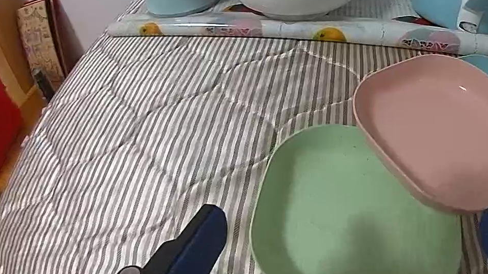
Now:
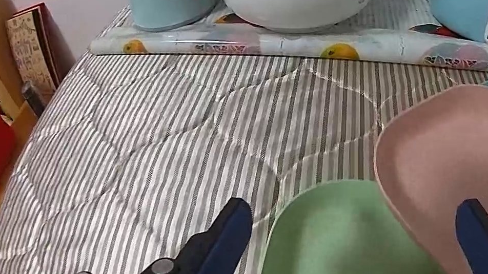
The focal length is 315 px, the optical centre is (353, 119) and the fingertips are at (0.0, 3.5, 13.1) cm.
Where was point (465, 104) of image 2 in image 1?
[429, 69]
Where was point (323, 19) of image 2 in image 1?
[316, 7]
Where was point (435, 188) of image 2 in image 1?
[406, 134]
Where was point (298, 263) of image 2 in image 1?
[290, 191]
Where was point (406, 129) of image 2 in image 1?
[378, 86]
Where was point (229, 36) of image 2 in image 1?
[236, 21]
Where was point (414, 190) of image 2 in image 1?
[388, 134]
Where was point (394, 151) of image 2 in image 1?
[370, 102]
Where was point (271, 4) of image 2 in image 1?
out of view
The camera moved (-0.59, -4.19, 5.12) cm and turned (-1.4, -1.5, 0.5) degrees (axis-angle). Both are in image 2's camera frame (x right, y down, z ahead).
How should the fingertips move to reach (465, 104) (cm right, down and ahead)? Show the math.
In image 1: (429, 69)
Lens distortion: small
Without the rotation = (429, 69) rotated by (1.4, 1.5, -0.5) degrees = (438, 60)
Parallax in y = 60 − 104 = -44 px
Pixels from centre = 60 − 119 = -59 px
Depth = (focal length × move down − pixels from centre × move ahead) / parallax = (315 × (-4.19) − (-59) × 5.12) / (-44) = (-1319.85 − (-302.08)) / (-44) = -1017.77 / (-44) = 23.1 cm
Right of the camera ≈ 8.6 cm
Down from the camera ≈ -1.2 cm
From the fingertips = (right, down, depth) − fingertips = (8.6, -1.2, 23.1) − (0.0, 3.5, 13.1) = (8.6, -4.7, 10.0) cm
Would the fingertips close on that exact spot? no
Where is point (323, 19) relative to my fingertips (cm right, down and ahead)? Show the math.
In image 1: (316, 7)
Lens distortion: too large to triangulate
Estimated depth ≈ 30.6 cm
Right of the camera ≈ -3.0 cm
Down from the camera ≈ -10.2 cm
From the fingertips = (right, down, depth) − fingertips = (-3.0, -10.2, 30.6) − (0.0, 3.5, 13.1) = (-3.0, -13.7, 17.5) cm
Would the fingertips close on that exact spot? no
